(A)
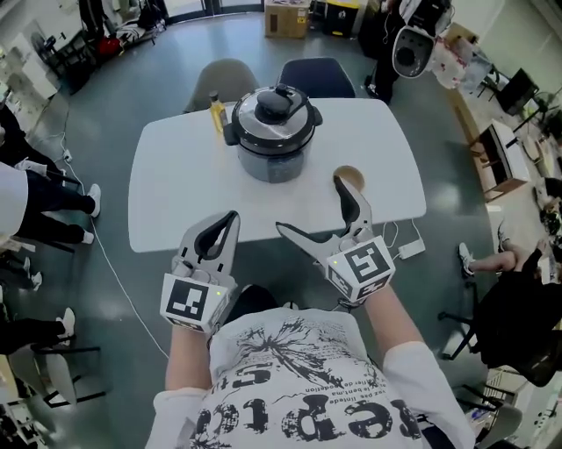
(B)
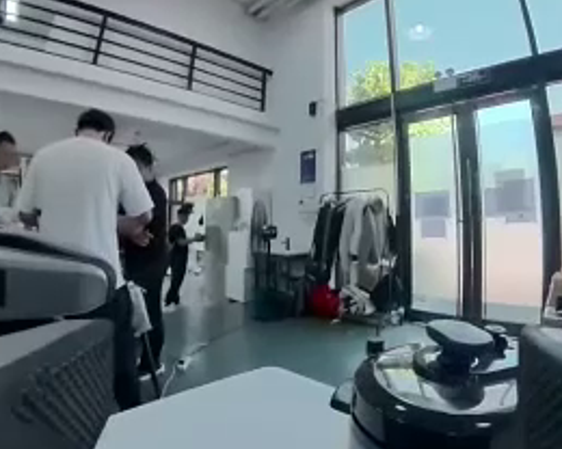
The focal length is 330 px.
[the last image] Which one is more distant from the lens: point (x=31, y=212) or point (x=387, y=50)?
Point (x=387, y=50)
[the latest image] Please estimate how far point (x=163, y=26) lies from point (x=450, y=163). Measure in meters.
4.84 metres
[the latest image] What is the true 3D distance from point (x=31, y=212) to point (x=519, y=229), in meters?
4.29 metres
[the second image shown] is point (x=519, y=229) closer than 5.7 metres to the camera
Yep
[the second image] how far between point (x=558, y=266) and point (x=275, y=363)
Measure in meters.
3.06 metres
